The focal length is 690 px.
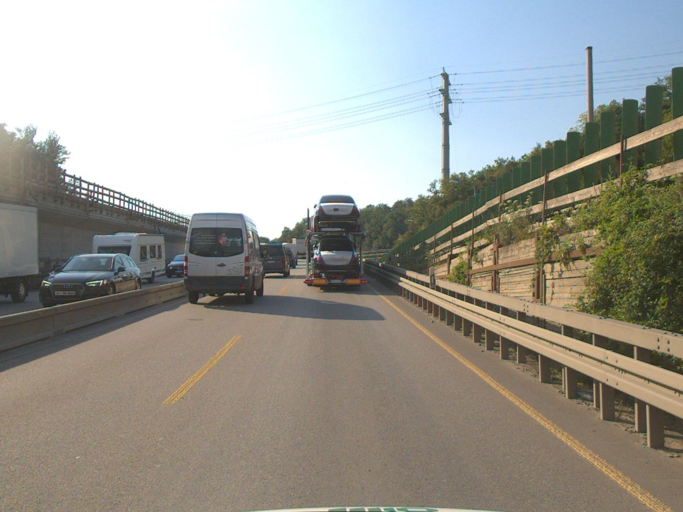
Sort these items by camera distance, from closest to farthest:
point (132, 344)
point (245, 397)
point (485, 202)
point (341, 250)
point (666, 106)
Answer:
point (245, 397) < point (666, 106) < point (132, 344) < point (485, 202) < point (341, 250)

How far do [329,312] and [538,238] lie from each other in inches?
305

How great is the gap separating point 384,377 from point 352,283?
18.2m

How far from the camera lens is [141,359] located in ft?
33.0

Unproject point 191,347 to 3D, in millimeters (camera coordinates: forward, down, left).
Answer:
(11422, 1453, 2471)

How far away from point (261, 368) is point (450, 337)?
5.04 meters

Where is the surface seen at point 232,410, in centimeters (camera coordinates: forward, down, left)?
(697, 148, 110)

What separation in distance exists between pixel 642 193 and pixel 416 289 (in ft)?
41.8

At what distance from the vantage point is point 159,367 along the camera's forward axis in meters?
9.53

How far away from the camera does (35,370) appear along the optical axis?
9.20 m

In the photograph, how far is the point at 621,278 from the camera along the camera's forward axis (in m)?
8.13

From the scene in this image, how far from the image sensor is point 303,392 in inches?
305

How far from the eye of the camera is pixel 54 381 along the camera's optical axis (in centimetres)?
837

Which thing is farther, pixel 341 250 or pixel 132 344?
pixel 341 250

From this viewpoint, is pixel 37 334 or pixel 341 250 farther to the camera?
pixel 341 250

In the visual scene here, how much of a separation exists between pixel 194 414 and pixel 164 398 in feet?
2.57

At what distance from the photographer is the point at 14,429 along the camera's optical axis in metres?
6.10

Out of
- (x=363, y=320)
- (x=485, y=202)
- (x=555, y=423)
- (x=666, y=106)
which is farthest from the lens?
(x=485, y=202)

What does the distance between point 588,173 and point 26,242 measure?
17461mm

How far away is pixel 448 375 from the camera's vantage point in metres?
9.09

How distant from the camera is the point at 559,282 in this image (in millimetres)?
10752

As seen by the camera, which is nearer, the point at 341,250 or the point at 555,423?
the point at 555,423

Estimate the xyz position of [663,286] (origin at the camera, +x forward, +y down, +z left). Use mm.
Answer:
(7485, 322, -3503)
